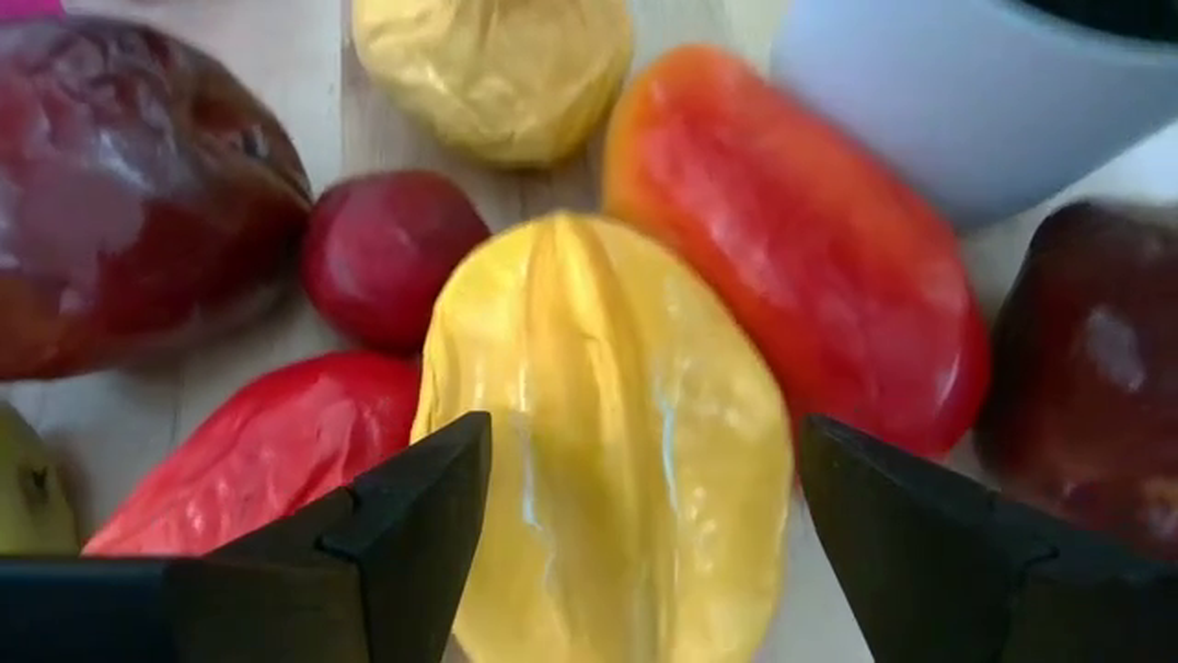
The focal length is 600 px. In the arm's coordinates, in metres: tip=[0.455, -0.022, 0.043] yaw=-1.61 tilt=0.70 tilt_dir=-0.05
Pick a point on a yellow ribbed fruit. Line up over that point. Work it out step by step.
Yellow ribbed fruit: at (599, 424)
Going straight down, the gripper lands at: (647, 436)
Offset right in the image: about -0.009 m
Offset up in the image: about 0.001 m
Image right, in the arm's axes = (cos(yaw), sin(yaw)) = (cos(-1.61), sin(-1.61)) = (-0.039, -0.999)
Image up, in the arm's axes = (-sin(yaw), cos(yaw)) = (0.999, -0.039)
Move = offset right * image right + offset up * image up = -0.009 * (-0.039, -0.999) + 0.001 * (0.999, -0.039) = (0.001, 0.009) m
Target = tip + move = (0.455, -0.022) + (0.001, 0.009) = (0.456, -0.013) m
Length of the move = sqrt(0.001^2 + 0.009^2) = 0.009 m
Lined up before moving (within 0.02 m)? 0.009 < 0.02, so yes
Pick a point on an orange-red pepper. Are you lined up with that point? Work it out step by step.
Orange-red pepper: at (792, 258)
Going straight down, the gripper lands at: (647, 436)
Offset right in the image: about 0.032 m
Offset up in the image: about 0.037 m
Image right, in the arm's axes = (cos(yaw), sin(yaw)) = (cos(-1.61), sin(-1.61)) = (-0.039, -0.999)
Image up, in the arm's axes = (-sin(yaw), cos(yaw)) = (0.999, -0.039)
Move = offset right * image right + offset up * image up = 0.032 * (-0.039, -0.999) + 0.037 * (0.999, -0.039) = (0.036, -0.033) m
Target = tip + move = (0.455, -0.022) + (0.036, -0.033) = (0.491, -0.055) m
Length of the move = sqrt(0.036^2 + (-0.033)^2) = 0.049 m
Lined up (within 0.02 m)? 0.049 >= 0.02, so no
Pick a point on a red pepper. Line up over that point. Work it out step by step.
Red pepper: at (258, 459)
Going straight down, the gripper lands at: (647, 436)
Offset right in the image: about -0.073 m
Offset up in the image: about -0.004 m
Image right, in the arm's axes = (cos(yaw), sin(yaw)) = (cos(-1.61), sin(-1.61)) = (-0.039, -0.999)
Image up, in the arm's axes = (-sin(yaw), cos(yaw)) = (0.999, -0.039)
Move = offset right * image right + offset up * image up = -0.073 * (-0.039, -0.999) + (-0.004) * (0.999, -0.039) = (-0.001, 0.073) m
Target = tip + move = (0.455, -0.022) + (-0.001, 0.073) = (0.454, 0.051) m
Length of the move = sqrt((-0.001)^2 + 0.073^2) = 0.073 m
Lined up before moving (within 0.02 m)? 0.073 >= 0.02, so no
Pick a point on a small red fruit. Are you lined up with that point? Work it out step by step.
Small red fruit: at (385, 249)
Going straight down, the gripper lands at: (647, 436)
Offset right in the image: about -0.055 m
Offset up in the image: about 0.042 m
Image right, in the arm's axes = (cos(yaw), sin(yaw)) = (cos(-1.61), sin(-1.61)) = (-0.039, -0.999)
Image up, in the arm's axes = (-sin(yaw), cos(yaw)) = (0.999, -0.039)
Move = offset right * image right + offset up * image up = -0.055 * (-0.039, -0.999) + 0.042 * (0.999, -0.039) = (0.044, 0.053) m
Target = tip + move = (0.455, -0.022) + (0.044, 0.053) = (0.499, 0.031) m
Length of the move = sqrt(0.044^2 + 0.053^2) = 0.069 m
Lined up (within 0.02 m)? 0.069 >= 0.02, so no
